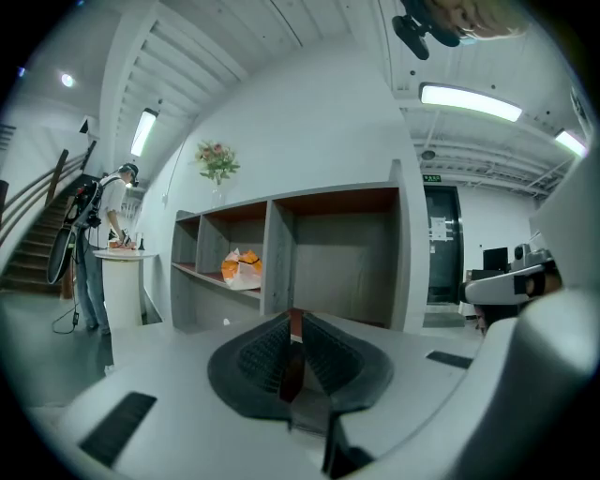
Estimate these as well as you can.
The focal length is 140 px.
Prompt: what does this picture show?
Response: a wide-angle view from a gripper facing a grey shelf unit in a white room, with a person working at a counter off to the left.

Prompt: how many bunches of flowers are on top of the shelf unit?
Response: just one

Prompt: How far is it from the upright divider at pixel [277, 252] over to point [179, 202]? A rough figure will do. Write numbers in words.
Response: one hundred eighteen centimetres

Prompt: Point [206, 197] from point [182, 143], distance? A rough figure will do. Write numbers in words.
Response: one hundred fifty-five centimetres

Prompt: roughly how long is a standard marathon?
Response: a marathon is about 42.2 kilometres, or 26.2 miles.

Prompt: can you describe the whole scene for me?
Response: it's a fisheye view of a bright indoor space with white walls, long ceiling lights and a grey shelf unit behind a dark gripper. on the left, someone wearing a backpack and headgear stands at a white counter near a staircase. on the right there's a dark door and some office equipment.

